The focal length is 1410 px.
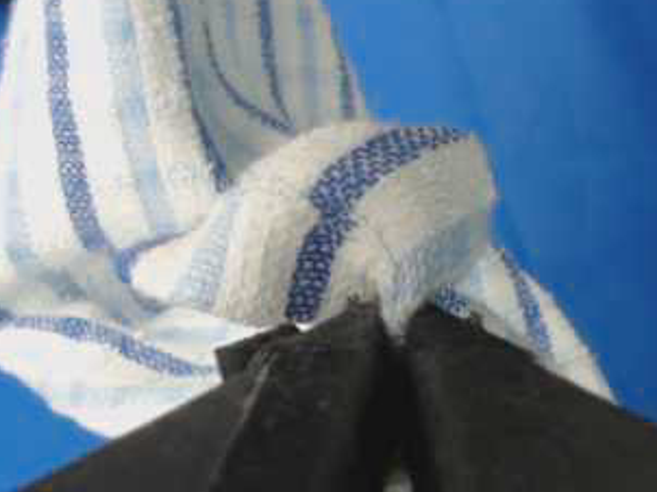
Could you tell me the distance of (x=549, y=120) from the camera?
0.680 meters

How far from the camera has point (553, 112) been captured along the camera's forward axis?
26.92 inches

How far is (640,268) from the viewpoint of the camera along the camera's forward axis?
0.635 metres

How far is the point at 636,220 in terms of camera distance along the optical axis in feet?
2.134

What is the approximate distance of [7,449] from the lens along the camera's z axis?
1.875 feet

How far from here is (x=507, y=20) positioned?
715mm

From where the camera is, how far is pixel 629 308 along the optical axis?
62.3 cm

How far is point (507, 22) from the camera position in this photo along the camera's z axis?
2.343ft

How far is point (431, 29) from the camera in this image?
0.710 m
